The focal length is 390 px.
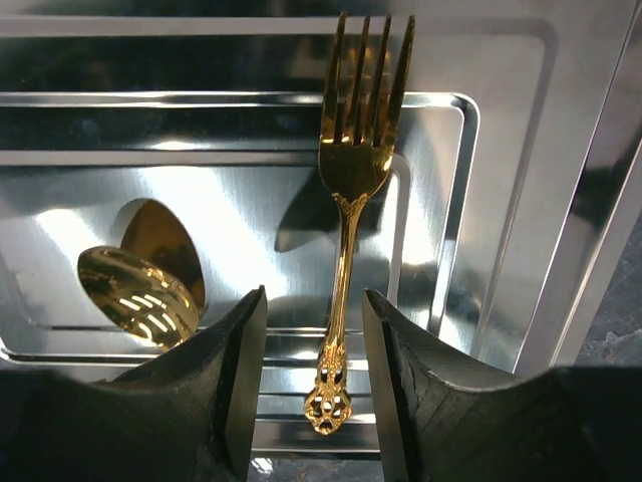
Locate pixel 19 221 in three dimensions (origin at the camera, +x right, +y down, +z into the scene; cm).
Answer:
(-12.7, -0.9, 16.4)

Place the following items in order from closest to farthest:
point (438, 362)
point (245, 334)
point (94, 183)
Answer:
point (438, 362), point (245, 334), point (94, 183)

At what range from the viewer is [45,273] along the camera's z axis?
177 millimetres

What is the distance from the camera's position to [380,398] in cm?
10.8

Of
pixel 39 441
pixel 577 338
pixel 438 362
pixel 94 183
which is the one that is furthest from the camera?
pixel 577 338

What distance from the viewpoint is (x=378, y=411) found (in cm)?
11.1

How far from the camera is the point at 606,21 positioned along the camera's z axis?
4.92 inches

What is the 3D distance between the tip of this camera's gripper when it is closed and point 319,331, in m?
0.047

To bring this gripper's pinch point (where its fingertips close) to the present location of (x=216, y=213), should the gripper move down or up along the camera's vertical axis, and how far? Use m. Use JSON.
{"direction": "up", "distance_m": 0.032}

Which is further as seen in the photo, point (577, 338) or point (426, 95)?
point (577, 338)

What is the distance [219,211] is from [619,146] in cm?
15.4

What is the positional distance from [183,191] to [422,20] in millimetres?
106

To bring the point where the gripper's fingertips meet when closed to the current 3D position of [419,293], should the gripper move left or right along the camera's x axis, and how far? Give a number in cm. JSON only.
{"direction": "right", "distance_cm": 4.8}

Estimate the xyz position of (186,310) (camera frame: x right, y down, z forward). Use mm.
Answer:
(-57, 29, 167)

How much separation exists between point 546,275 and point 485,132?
73mm

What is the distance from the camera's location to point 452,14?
0.411 feet

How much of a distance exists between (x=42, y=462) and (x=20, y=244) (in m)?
0.173

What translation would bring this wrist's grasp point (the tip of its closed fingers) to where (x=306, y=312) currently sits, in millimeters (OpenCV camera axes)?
(-4, 12, 35)

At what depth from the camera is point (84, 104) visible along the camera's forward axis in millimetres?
141

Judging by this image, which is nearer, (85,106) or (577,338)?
(85,106)

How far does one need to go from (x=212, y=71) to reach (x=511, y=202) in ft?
0.404

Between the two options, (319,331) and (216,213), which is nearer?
(216,213)

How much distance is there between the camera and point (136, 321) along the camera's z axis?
0.163 metres

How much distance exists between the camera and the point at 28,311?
0.187m

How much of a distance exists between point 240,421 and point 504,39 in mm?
141

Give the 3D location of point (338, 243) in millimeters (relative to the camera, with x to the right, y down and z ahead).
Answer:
(8, 1, 167)

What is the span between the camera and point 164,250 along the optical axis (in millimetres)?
170
